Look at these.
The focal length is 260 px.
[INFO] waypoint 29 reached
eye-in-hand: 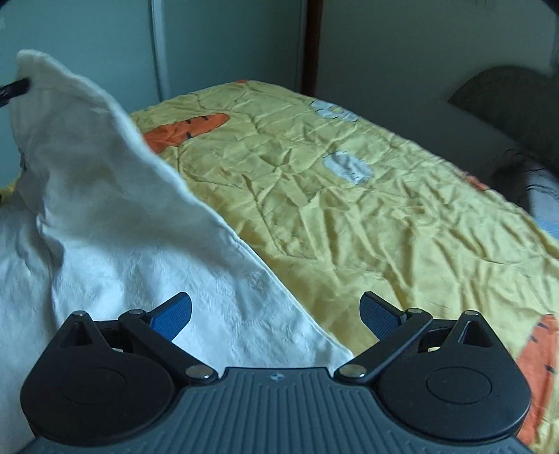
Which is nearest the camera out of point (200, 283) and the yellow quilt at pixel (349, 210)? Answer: Point (200, 283), it seems.
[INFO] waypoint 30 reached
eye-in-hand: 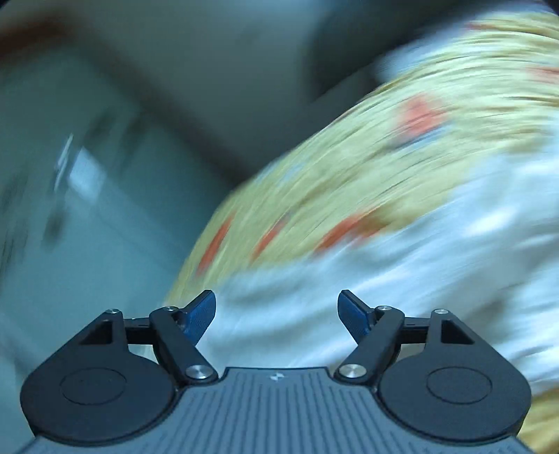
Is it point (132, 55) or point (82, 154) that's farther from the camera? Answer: Point (132, 55) sits farther back.
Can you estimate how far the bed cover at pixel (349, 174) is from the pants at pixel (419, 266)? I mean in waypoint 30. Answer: Close to 0.243m.
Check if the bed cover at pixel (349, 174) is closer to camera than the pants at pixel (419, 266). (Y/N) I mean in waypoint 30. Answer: N
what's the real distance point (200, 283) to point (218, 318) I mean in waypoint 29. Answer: It comes to 0.032m.
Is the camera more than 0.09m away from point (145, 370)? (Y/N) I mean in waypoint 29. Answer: N
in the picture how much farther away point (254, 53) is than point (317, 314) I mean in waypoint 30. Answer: That's about 0.881m.
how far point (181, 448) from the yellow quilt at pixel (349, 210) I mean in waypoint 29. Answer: Somewhere around 0.254m.
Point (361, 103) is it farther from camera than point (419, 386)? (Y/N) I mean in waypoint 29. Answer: Y
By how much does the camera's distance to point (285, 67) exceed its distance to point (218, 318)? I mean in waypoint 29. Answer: About 0.909m.
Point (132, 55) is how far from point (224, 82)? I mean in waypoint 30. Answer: Somewhere around 0.714m.
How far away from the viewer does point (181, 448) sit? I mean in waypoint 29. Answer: Approximately 0.032m.
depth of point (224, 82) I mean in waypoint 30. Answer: I'd estimate 1.288m.
